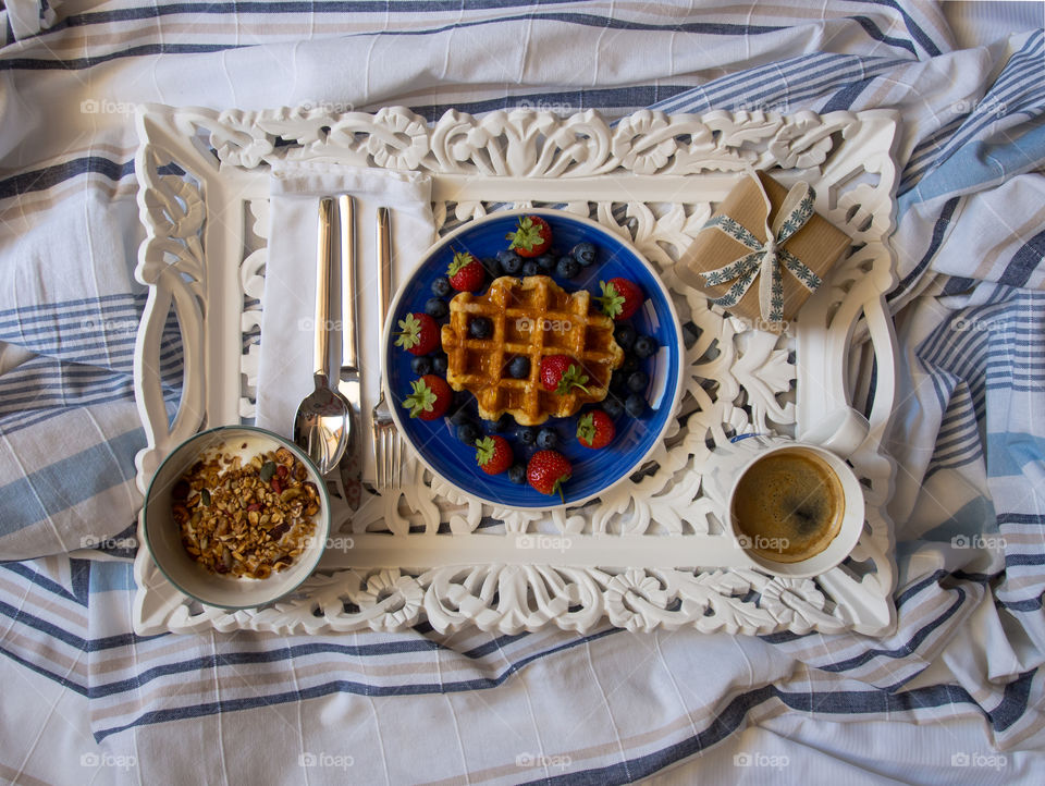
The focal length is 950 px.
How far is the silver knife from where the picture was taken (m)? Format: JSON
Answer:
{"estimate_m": 0.671}
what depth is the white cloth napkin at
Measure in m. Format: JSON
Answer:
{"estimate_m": 0.681}
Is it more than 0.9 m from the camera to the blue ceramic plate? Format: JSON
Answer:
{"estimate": false}
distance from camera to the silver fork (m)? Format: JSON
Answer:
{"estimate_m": 0.673}
